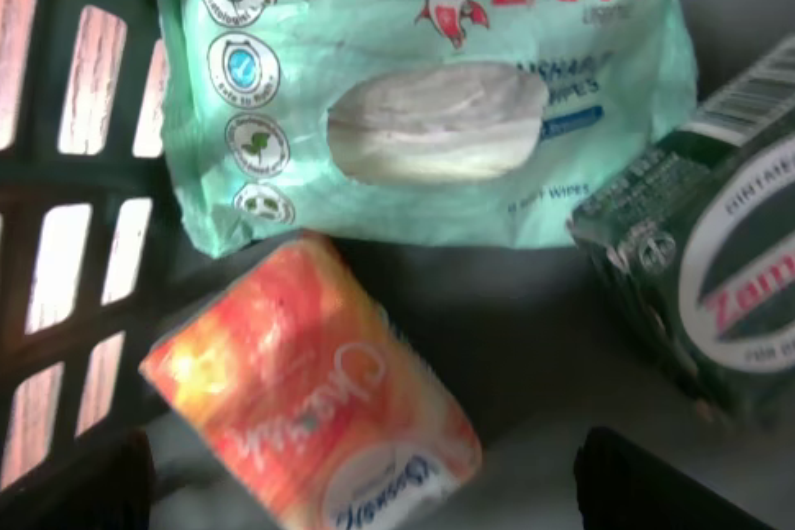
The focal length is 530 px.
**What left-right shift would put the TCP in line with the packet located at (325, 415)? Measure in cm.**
left by 0.7 cm

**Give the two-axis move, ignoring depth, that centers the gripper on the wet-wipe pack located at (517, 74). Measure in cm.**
right by 3.1 cm, then up by 6.1 cm

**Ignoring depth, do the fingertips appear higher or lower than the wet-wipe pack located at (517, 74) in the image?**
lower

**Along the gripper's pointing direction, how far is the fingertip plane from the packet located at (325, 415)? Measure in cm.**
2.8 cm

